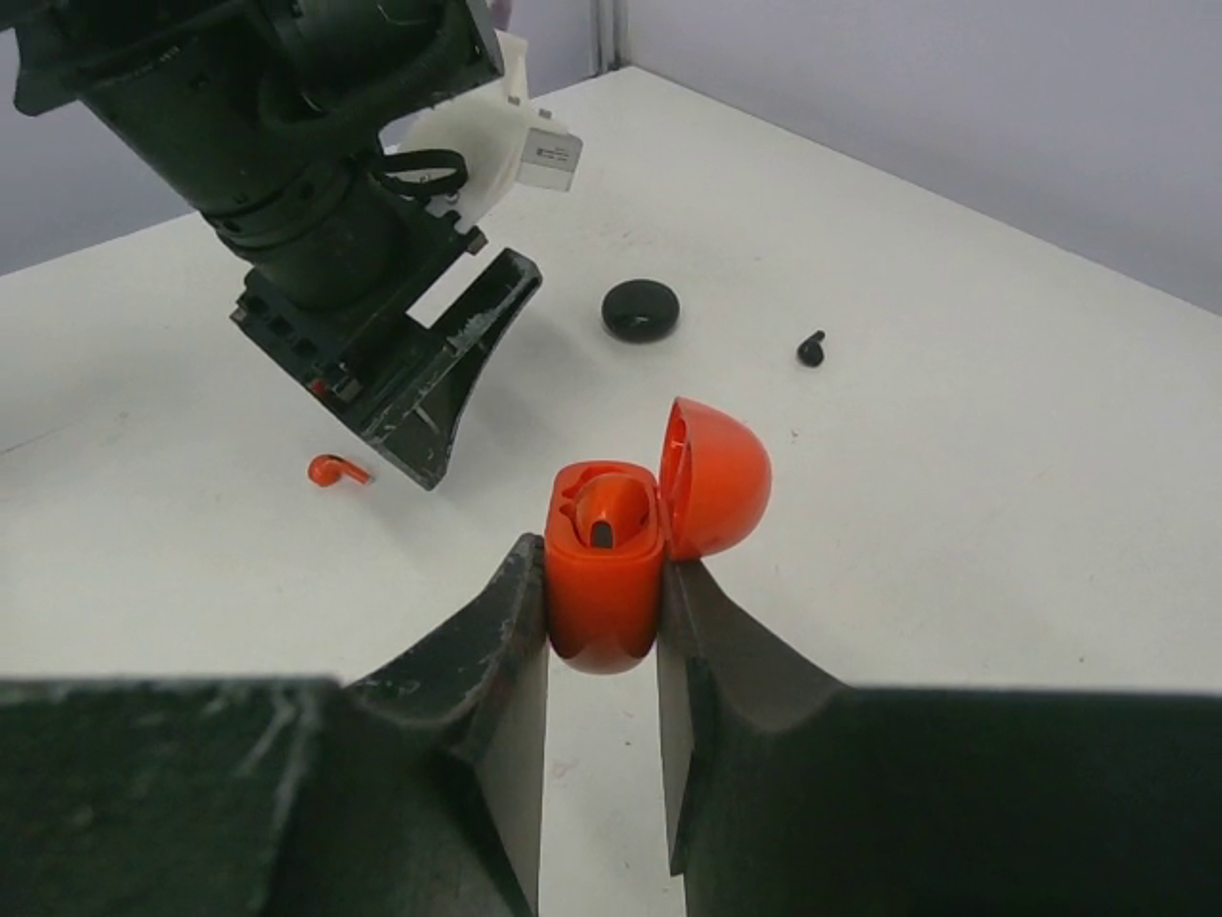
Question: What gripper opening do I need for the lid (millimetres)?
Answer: 19 mm

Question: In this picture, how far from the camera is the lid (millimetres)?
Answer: 119 mm

